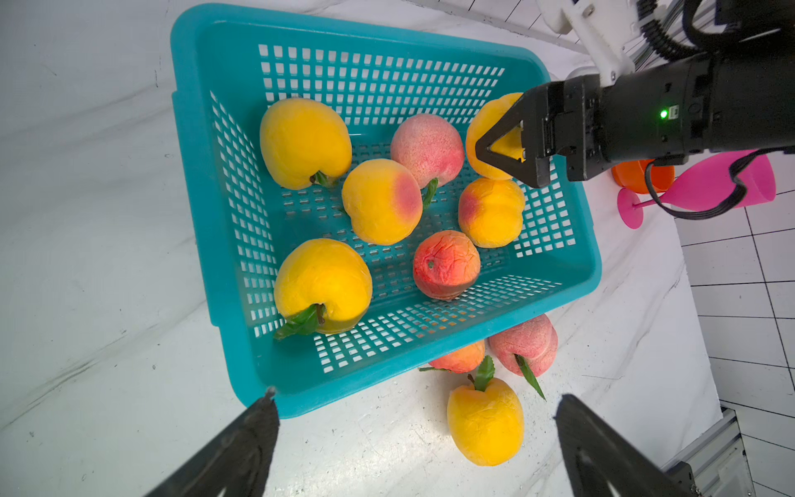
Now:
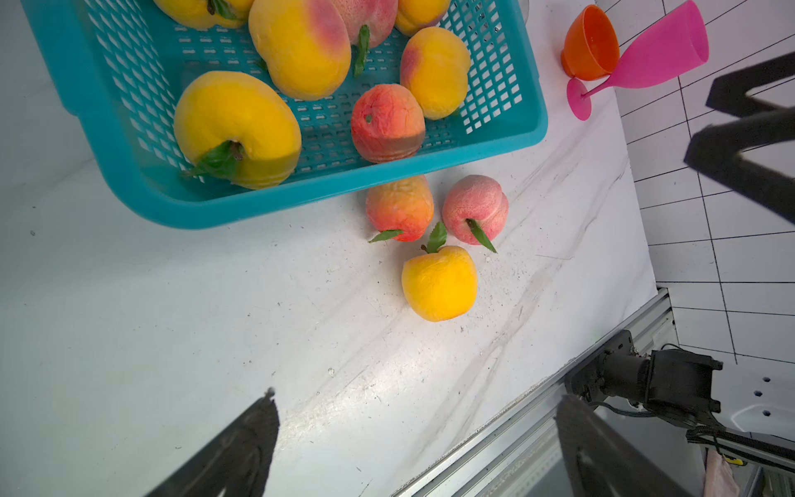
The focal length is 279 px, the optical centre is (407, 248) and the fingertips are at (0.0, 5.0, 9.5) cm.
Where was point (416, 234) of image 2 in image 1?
[466, 371]
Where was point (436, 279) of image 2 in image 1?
[483, 428]
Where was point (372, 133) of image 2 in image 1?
[433, 278]
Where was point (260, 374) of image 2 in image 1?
out of view
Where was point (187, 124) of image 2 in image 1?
[285, 293]
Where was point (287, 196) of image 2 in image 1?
[362, 379]
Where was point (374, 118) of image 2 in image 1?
[436, 266]
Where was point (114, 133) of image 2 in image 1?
[239, 337]
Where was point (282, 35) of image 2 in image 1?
[369, 209]
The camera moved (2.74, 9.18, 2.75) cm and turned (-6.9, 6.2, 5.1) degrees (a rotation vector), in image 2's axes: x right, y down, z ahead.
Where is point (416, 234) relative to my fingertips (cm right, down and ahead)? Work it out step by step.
Same point in image 1: (466, 371)
Lens distortion: small, but non-square pixels can throw off triangulation
Depth ≈ 27.7 cm
Right of the camera = (x - centre x) * depth / focal length = (416 - 407) * 27.7 / 279 = 0.9 cm
Down from the camera = (y - centre y) * depth / focal length = (234 - 248) * 27.7 / 279 = -1.4 cm
Offset = (right, down, depth) - fingertips = (0.9, -1.4, 27.7) - (0.0, 5.0, 9.5) = (0.9, -6.4, 18.2) cm
Between the fingers? no
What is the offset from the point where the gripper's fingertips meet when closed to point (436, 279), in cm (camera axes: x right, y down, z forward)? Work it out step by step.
Same point in image 1: (483, 428)
Lens distortion: small, but non-square pixels can throw off triangulation
Depth ≈ 25.4 cm
Right of the camera ≈ 2.6 cm
Down from the camera ≈ 2.6 cm
Offset = (right, down, depth) - fingertips = (2.6, 2.6, 25.4) - (0.0, 5.0, 9.5) = (2.6, -2.4, 15.9) cm
Between the fingers? no
